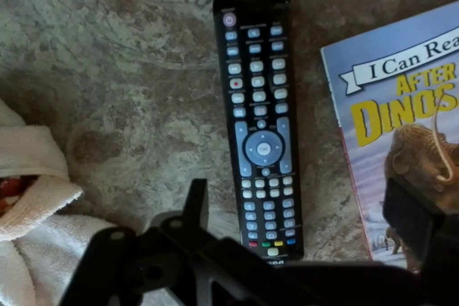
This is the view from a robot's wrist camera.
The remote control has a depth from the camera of 0.20 m.
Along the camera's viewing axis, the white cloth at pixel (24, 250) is 0.26 m out.
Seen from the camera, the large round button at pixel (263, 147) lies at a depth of 0.22 m.
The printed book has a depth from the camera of 0.23 m.
